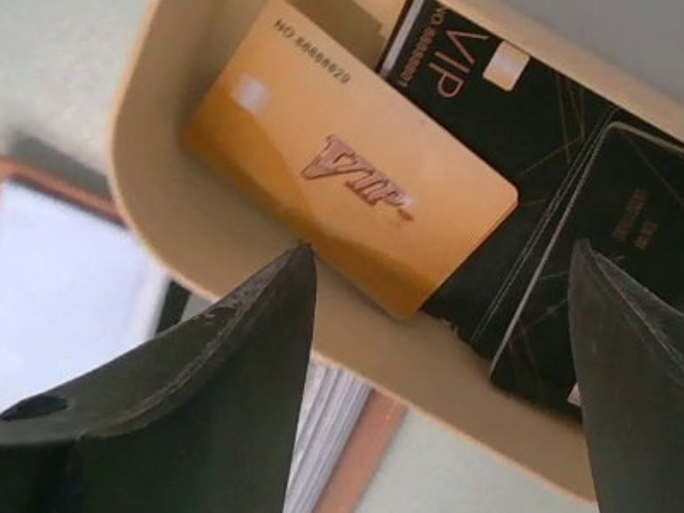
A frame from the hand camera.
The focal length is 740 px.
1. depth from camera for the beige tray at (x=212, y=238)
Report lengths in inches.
Depth: 8.1 in.
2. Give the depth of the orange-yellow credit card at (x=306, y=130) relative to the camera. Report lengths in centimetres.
It's roughly 20.6 cm from the lens.
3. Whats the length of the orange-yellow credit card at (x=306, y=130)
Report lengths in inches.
I'd guess 3.4 in.
